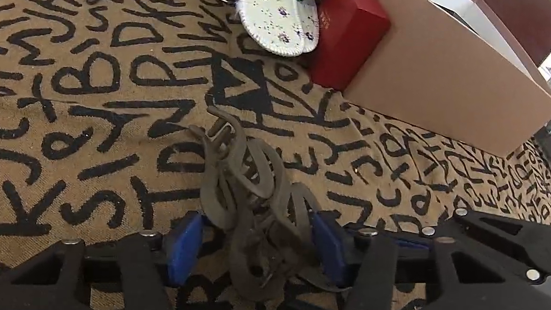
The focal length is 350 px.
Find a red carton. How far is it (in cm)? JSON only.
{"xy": [349, 36], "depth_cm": 26.0}
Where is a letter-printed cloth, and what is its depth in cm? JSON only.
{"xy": [24, 58], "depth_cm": 18.0}
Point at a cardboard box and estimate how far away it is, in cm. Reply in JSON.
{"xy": [447, 67], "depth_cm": 26.7}
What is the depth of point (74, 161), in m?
0.158
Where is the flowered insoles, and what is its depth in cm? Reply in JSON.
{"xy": [271, 1], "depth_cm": 26.4}
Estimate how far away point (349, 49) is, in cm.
26.8
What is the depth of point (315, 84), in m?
0.292
